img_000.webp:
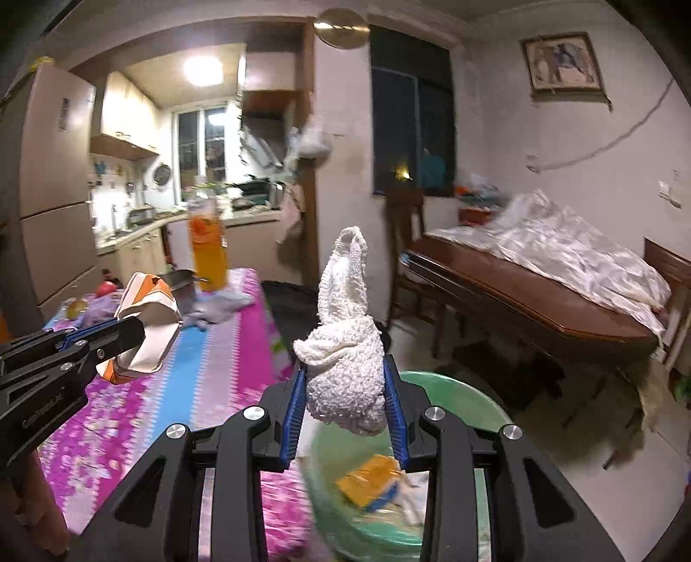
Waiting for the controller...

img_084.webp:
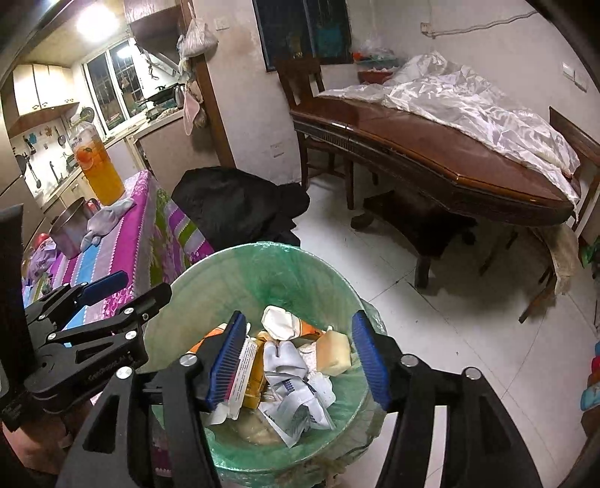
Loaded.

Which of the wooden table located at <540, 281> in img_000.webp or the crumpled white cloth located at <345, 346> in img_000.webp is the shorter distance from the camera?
the crumpled white cloth
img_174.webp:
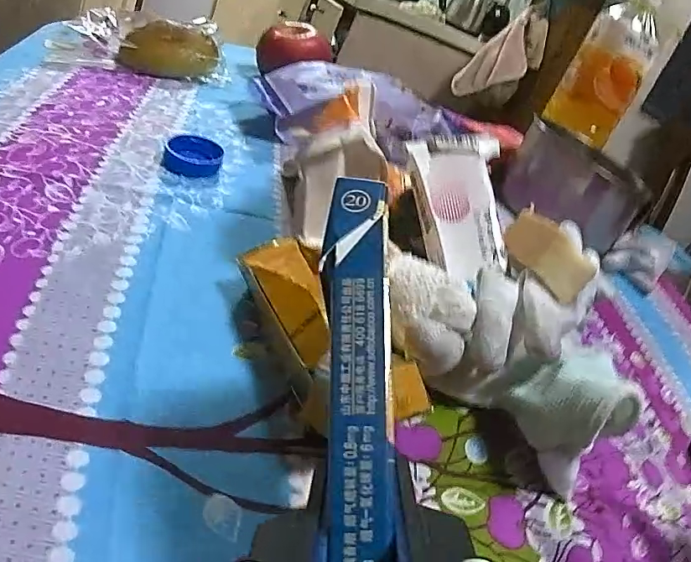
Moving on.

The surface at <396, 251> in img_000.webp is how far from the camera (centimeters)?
162.6 centimetres
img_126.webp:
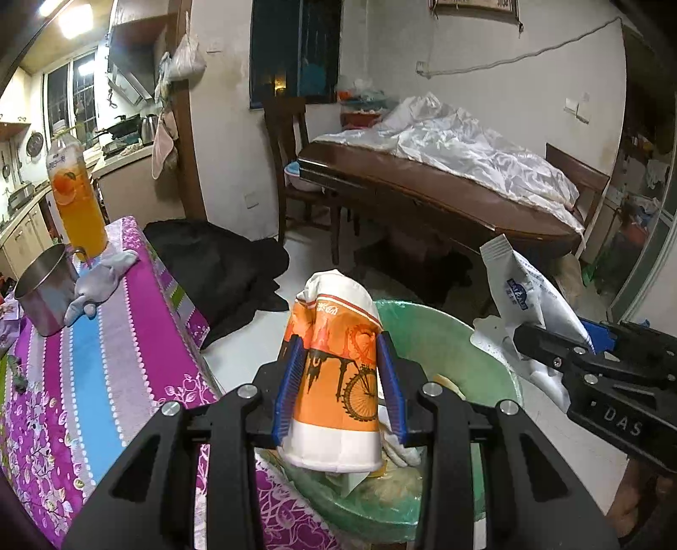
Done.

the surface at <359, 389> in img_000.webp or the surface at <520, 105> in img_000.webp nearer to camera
the surface at <359, 389> in img_000.webp
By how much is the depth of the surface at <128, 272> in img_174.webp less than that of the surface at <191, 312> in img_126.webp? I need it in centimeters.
50.6 centimetres
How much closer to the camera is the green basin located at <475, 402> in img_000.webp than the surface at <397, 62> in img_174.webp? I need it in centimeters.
125.8 centimetres
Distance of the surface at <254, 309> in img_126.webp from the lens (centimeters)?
123.0 centimetres
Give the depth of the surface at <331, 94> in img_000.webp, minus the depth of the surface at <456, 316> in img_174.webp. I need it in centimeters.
100.3 centimetres
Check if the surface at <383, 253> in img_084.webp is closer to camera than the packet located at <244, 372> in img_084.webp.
no
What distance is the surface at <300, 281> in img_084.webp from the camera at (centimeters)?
28.9 centimetres
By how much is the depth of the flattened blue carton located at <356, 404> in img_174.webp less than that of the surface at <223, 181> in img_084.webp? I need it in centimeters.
127.8 centimetres
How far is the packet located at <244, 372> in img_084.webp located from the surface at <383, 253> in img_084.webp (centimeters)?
105.7 centimetres
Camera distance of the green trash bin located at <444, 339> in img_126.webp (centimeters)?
30.4 centimetres
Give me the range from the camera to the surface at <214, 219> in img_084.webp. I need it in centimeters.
122.7 centimetres
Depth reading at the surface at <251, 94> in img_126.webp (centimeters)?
114.0 centimetres
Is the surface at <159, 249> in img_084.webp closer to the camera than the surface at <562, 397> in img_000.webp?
yes
